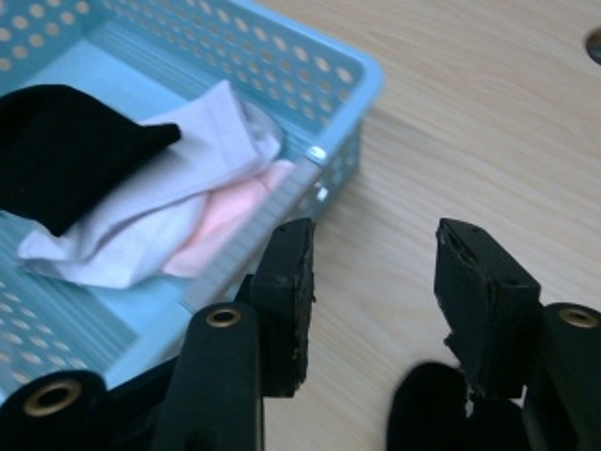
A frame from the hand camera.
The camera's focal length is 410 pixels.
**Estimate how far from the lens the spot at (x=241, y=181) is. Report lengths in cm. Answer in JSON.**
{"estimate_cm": 25.8}

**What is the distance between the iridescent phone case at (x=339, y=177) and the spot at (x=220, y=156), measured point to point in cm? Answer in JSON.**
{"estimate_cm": null}

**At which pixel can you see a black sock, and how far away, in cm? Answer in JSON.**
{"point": [57, 153], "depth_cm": 26.9}

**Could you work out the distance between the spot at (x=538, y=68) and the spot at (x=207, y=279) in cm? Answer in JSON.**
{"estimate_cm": 28.4}

